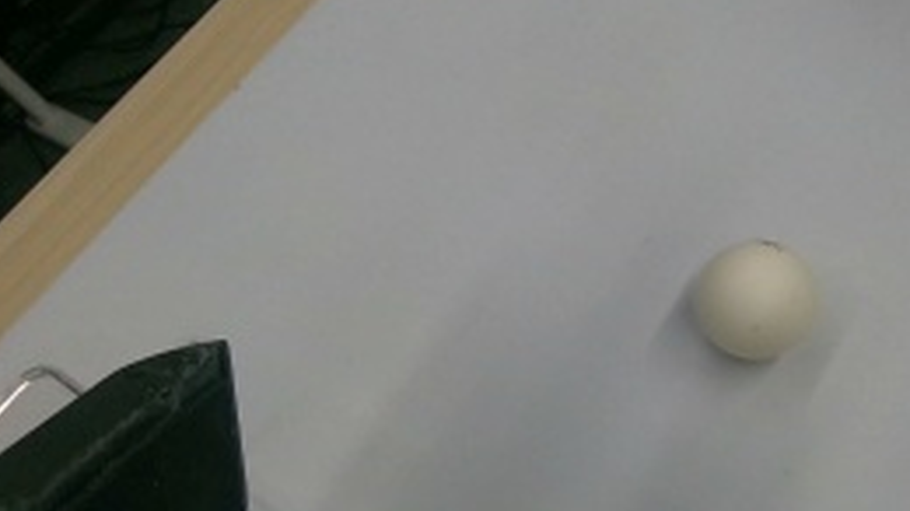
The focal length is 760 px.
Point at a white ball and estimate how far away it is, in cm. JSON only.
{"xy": [754, 302], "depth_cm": 24.3}
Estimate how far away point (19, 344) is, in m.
0.348
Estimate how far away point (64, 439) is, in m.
0.064
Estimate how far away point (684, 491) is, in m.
0.257
